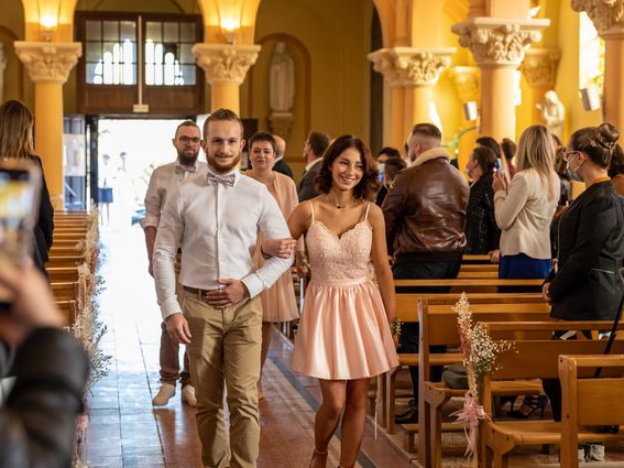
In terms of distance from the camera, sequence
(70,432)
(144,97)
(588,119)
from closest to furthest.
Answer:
(70,432)
(588,119)
(144,97)

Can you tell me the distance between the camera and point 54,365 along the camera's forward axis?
153 centimetres

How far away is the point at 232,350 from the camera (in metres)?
4.90

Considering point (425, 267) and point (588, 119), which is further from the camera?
point (588, 119)

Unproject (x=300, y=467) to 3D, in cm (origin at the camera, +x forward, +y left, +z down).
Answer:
(597, 6, 131)

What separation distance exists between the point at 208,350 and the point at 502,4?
10.9 metres

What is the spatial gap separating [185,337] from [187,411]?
2.77 m

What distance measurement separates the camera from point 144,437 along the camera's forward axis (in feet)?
21.7

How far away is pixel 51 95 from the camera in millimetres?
20994

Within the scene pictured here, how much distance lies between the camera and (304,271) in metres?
5.99

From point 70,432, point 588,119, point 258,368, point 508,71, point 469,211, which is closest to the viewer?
point 70,432

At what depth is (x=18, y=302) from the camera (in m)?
1.48

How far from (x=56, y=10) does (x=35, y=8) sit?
404mm

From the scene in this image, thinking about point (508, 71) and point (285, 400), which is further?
point (508, 71)

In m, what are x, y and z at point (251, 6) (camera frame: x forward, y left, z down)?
(21.24, 1.21, -4.56)

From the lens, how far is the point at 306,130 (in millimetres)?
28373

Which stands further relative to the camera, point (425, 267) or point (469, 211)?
point (469, 211)

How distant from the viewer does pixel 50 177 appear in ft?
70.2

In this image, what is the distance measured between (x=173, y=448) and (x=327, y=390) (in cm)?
158

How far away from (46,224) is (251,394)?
1402 mm

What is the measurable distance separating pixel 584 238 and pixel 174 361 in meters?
3.21

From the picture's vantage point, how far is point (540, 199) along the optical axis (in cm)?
763

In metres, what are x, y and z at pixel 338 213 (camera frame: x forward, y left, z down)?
(5.30, -0.13, -0.10)
